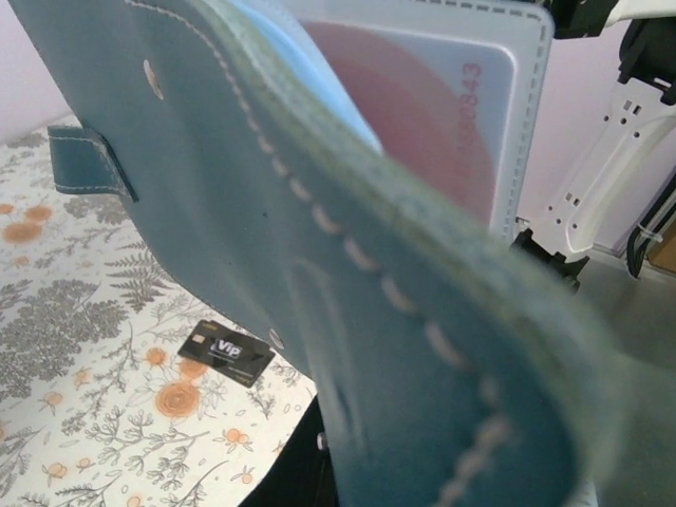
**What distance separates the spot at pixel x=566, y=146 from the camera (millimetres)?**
Somewhere near 778mm.

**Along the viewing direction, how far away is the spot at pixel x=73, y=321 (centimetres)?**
The depth is 48.3cm.

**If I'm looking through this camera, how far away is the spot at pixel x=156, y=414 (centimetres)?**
The camera is 42.8cm from the spot at pixel x=156, y=414.

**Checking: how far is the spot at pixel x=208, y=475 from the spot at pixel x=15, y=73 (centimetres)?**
Around 63.7cm, point to point.

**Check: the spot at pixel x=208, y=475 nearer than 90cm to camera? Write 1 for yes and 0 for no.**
1

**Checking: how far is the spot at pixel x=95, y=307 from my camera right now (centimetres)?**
50.3cm, roughly.

